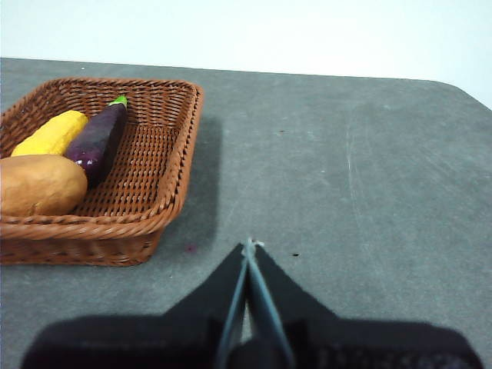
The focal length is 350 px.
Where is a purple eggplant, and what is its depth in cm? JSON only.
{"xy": [93, 149], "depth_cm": 32.0}
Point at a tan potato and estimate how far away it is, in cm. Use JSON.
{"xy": [41, 184], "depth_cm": 25.3}
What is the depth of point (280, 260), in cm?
28.5
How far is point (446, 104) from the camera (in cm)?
61.6
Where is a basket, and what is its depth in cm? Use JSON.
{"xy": [115, 228], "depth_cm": 21.7}
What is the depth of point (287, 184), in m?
0.38
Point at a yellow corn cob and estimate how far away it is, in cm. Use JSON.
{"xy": [51, 138], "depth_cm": 32.9}
